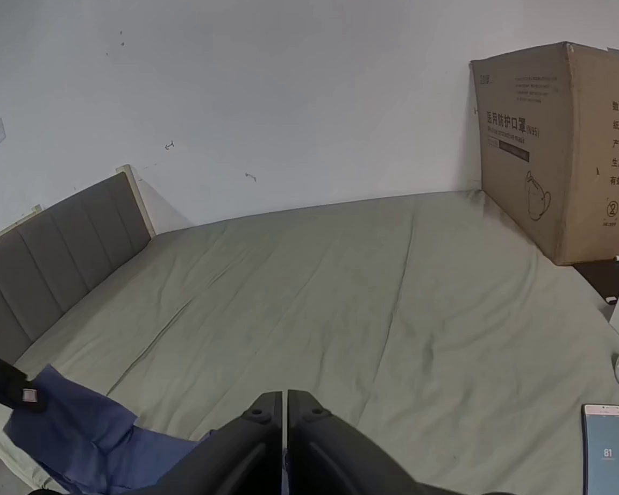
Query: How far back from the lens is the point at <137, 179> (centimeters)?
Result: Close to 129.3 cm.
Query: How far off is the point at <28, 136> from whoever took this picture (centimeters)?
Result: Roughly 123.1 cm.
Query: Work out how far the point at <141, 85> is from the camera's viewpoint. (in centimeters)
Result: Somewhere near 108.5 cm.
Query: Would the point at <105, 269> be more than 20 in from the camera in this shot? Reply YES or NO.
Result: YES
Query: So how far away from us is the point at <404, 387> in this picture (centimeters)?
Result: Roughly 40.4 cm.
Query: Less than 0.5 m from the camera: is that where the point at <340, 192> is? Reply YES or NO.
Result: NO
